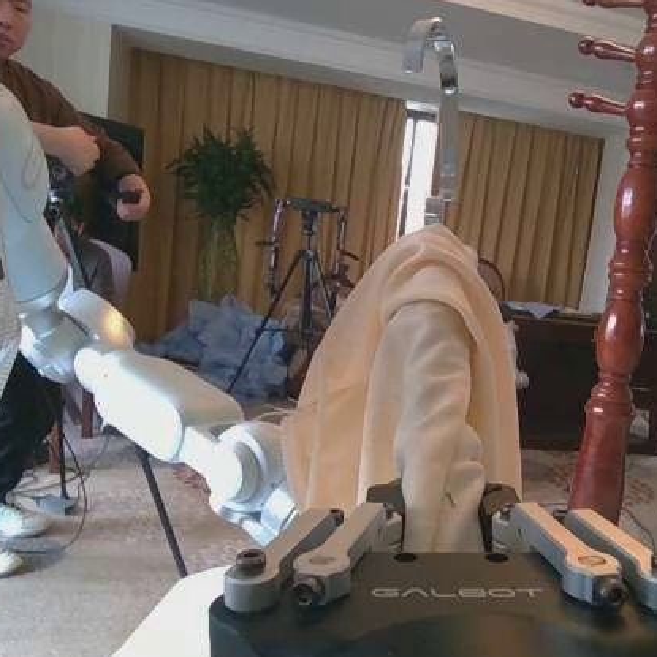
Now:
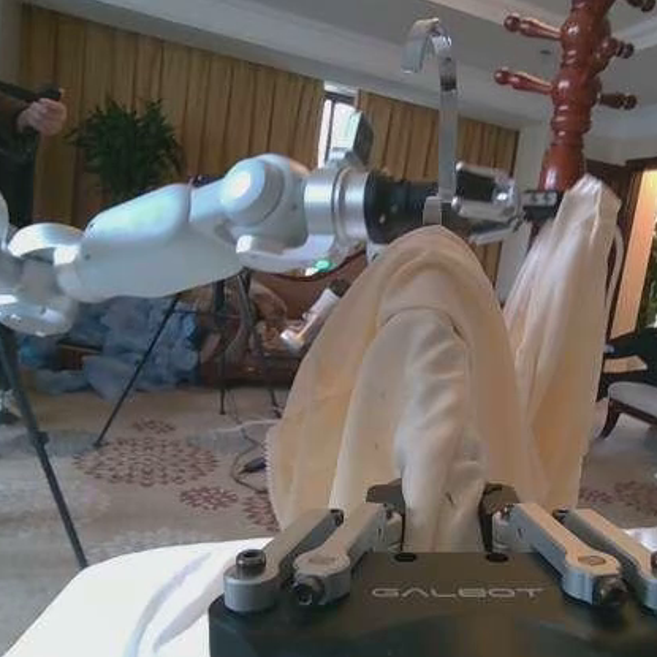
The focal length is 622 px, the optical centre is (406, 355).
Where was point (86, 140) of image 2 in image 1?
[185, 169]
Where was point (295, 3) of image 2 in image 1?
[377, 29]
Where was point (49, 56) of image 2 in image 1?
[154, 94]
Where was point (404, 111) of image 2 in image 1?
[486, 125]
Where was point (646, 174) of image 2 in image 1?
out of view
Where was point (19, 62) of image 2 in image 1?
[129, 102]
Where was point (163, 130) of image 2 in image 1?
[255, 156]
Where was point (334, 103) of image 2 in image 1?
[416, 121]
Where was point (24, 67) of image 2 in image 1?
[133, 106]
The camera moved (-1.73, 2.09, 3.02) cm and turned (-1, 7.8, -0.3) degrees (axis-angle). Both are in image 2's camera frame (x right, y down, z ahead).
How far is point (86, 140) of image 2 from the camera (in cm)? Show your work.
In image 1: (185, 169)
Lens distortion: small
With the camera's turn undone = (185, 169) rotated by (1, -7.8, 0.3) degrees = (84, 144)
Disparity in y = 144 − 140 = 4 px, too small to triangulate
Depth by eye ≈ 409.5 cm
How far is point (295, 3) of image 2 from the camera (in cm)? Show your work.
In image 1: (377, 29)
Lens distortion: small
With the camera's turn undone = (377, 29) rotated by (1, -7.8, 0.3) degrees = (292, 9)
Disparity in y = 9 − 3 = 6 px, too small to triangulate
Depth by eye ≈ 399.4 cm
